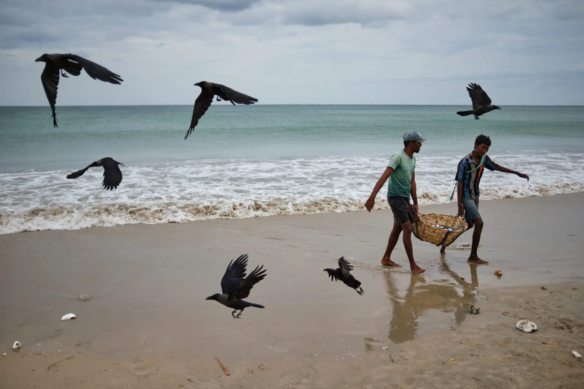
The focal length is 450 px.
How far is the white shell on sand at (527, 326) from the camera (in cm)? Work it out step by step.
Edges: (516, 323), (537, 329)
Actual span ≈ 18.1 cm
Span in pixels = √((537 - 516)² + (329 - 323)²) = 22 px
Depth = focal length · actual span / span in pixels = 450 · 18.1 / 22 = 370.2 cm
